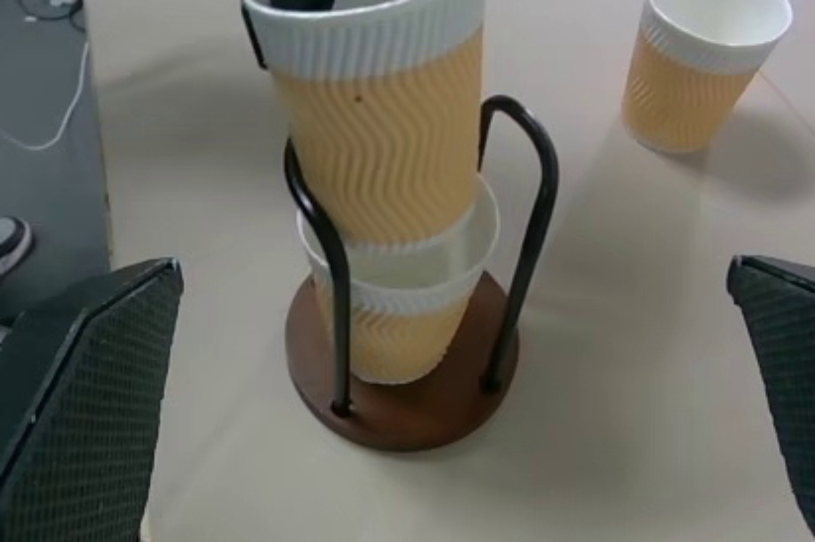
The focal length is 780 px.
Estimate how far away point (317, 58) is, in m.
0.204
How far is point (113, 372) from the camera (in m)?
0.078
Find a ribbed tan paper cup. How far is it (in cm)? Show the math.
Location: (715, 18)
Endpoints: (641, 18), (744, 88)
Span in pixels = √((744 - 641)² + (88 - 18)²) = 125 px
Physical span ≈ 6.2 cm
Distance = focal length × physical span / span in pixels = 780 × 6.2 / 125 = 38.7 cm
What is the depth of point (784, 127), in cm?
44.6
